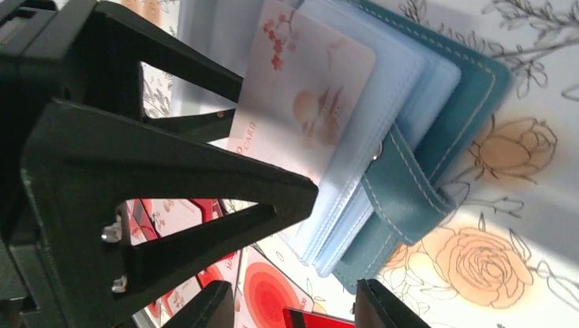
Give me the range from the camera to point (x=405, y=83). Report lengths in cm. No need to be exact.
10 centimetres
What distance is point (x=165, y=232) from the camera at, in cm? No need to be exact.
29 centimetres
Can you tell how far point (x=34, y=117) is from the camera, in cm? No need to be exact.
9 centimetres
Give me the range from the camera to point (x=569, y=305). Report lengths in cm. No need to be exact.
9 centimetres
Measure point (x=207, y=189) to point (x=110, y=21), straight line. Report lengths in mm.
83 millimetres
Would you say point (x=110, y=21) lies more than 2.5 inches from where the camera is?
yep
